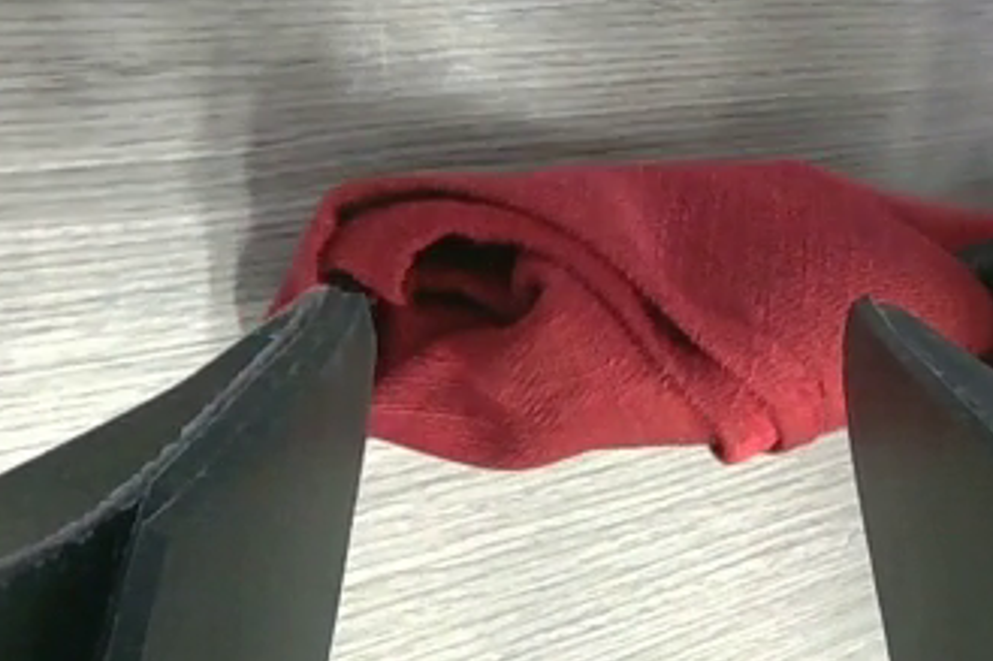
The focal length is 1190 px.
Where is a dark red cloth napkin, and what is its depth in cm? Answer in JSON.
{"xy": [635, 306], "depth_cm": 19.1}
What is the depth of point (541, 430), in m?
0.191
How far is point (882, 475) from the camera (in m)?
0.128
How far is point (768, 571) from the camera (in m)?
0.293
